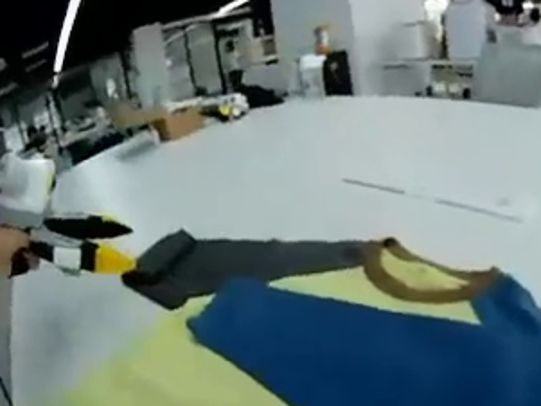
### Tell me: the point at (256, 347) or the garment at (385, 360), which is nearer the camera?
garment at (385, 360)

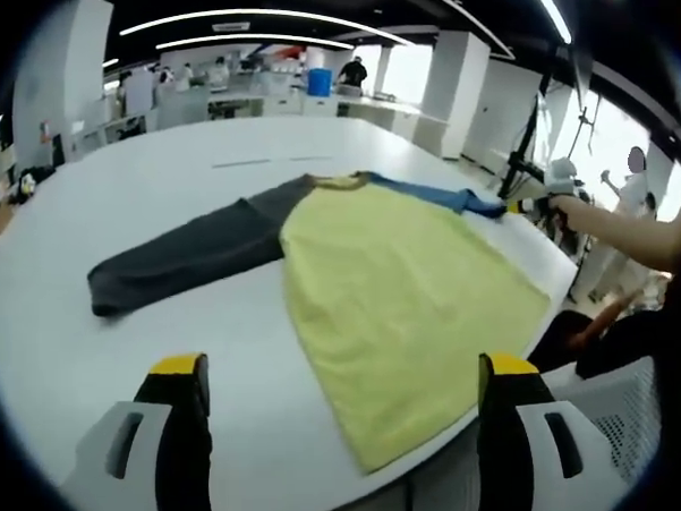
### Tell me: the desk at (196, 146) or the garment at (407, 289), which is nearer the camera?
garment

